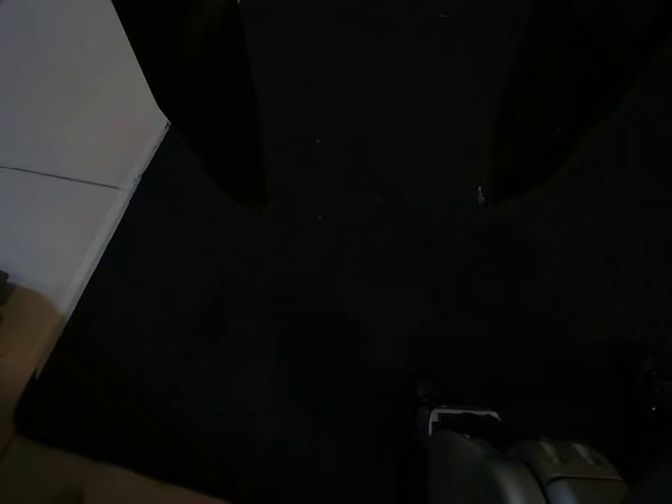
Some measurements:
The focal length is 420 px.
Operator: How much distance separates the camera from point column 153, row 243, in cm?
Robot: 63 cm.
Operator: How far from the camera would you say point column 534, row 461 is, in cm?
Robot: 22 cm.
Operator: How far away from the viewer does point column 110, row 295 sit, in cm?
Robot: 60 cm.
